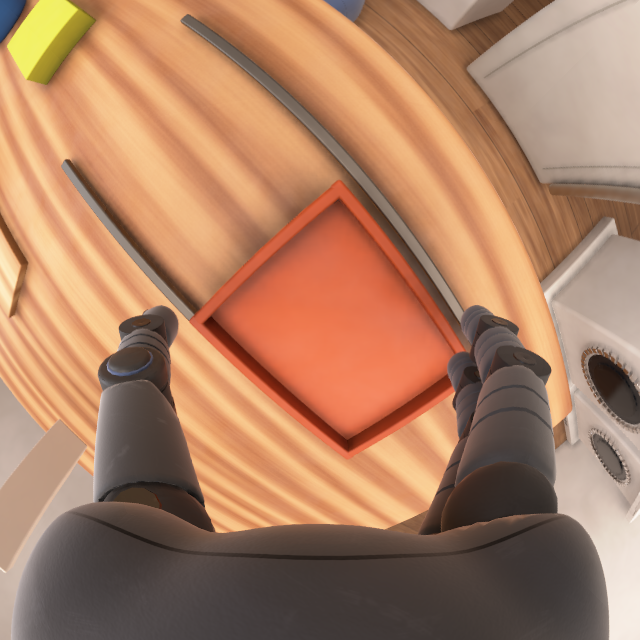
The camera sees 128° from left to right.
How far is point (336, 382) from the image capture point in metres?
0.222

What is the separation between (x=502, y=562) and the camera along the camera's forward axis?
0.072 ft

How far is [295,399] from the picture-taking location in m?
0.223

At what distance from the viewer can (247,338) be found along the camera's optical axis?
0.208 metres

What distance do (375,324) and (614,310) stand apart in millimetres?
1202

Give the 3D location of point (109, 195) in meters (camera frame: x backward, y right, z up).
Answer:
(-0.188, -0.186, 0.110)

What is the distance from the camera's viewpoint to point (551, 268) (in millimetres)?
1047

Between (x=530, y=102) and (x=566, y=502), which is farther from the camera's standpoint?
(x=566, y=502)

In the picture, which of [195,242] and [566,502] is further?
[566,502]

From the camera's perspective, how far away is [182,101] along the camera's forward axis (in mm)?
162

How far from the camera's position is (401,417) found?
221 mm

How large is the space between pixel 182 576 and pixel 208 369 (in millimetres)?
247

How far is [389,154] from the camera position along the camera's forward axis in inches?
7.19

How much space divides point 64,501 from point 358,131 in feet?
6.978

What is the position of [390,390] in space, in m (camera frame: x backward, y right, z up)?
(-0.225, 0.058, -0.058)

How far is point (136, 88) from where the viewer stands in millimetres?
152

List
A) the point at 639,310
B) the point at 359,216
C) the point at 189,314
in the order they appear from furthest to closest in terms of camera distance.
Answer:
the point at 639,310 → the point at 189,314 → the point at 359,216

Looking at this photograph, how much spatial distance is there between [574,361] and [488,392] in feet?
5.245

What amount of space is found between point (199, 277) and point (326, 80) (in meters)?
0.186

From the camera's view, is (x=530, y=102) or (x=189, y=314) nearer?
(x=189, y=314)

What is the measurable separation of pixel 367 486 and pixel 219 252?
31.8 centimetres

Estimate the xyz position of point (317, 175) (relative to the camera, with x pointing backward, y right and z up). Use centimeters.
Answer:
(-19.0, -0.2, 10.5)

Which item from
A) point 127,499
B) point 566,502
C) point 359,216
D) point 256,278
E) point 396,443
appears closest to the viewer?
point 127,499
